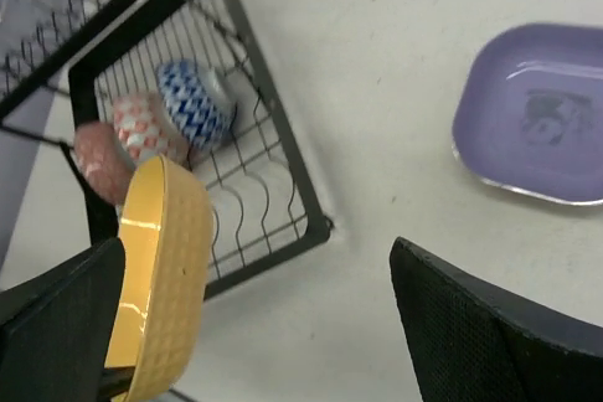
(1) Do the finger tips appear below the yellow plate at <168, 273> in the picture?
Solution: No.
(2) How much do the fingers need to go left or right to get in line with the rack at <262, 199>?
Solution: Something like 0.6 cm to the right.
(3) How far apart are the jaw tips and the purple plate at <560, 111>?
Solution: Close to 36.0 cm.
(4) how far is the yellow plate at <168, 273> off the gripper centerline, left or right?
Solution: It's 4.3 cm to the left.
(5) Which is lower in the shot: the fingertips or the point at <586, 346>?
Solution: In the shot, the point at <586, 346> appears lower than the fingertips.
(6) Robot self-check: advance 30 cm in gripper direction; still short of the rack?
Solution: no
